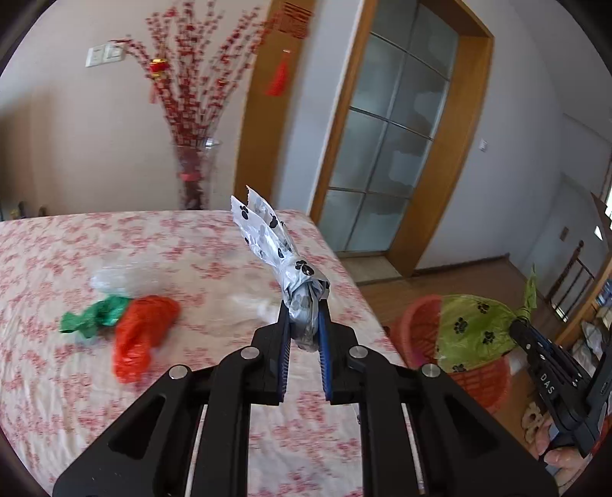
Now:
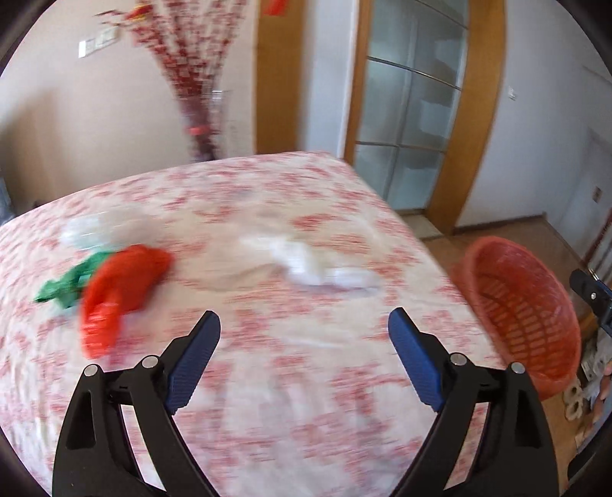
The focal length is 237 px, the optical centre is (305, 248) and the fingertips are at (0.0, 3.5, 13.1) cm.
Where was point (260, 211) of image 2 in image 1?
[245, 273]
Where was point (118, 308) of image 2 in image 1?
[150, 348]
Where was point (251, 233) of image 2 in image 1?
[240, 292]
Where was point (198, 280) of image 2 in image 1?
[202, 326]
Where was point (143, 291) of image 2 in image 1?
[162, 333]
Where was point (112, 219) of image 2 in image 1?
[136, 275]
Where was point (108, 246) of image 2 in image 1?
[127, 293]
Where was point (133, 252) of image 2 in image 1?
[153, 303]
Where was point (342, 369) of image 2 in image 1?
[304, 392]
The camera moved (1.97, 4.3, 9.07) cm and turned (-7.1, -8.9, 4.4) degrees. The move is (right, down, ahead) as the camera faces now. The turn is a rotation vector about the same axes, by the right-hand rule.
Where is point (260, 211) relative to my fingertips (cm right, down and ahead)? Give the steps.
In image 1: (245, 273)
Lens distortion: small
Corrected for the turn = (245, 273) rotated by (7.1, 8.9, -4.4) degrees = (284, 246)
Parallax in y = 246 - 211 = 35 px
Pixels from centre = 246 - 248 = -2 px
Depth = (focal length * move down - pixels from centre * move ahead) / parallax = (237 * 4.3 - (-2) * 9.07) / 35 = (1019.1 - (-18.14)) / 35 = 1037.24 / 35 = 29.6 cm
Right of the camera: about -5.8 cm
Down from the camera: about -4.7 cm
Offset = (right, down, depth) - fingertips = (-5.8, -4.7, 29.6) - (0.0, 3.5, 13.1) = (-5.8, -8.2, 16.5) cm
Between the fingers? no
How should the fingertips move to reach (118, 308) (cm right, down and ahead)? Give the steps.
In image 1: (150, 348)
Lens distortion: too large to triangulate
Depth: about 13.2 cm
Right of the camera: about -14.0 cm
Down from the camera: about 4.5 cm
Offset = (right, down, depth) - fingertips = (-14.0, 4.5, 13.2) - (0.0, 3.5, 13.1) = (-14.0, 1.0, 0.1) cm
Between the fingers? no
